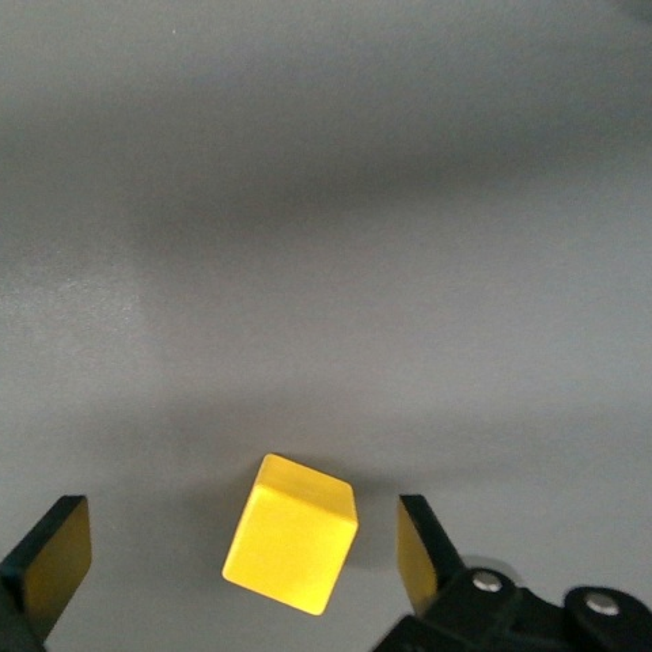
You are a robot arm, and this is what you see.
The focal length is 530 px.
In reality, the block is 5.0 cm wide.
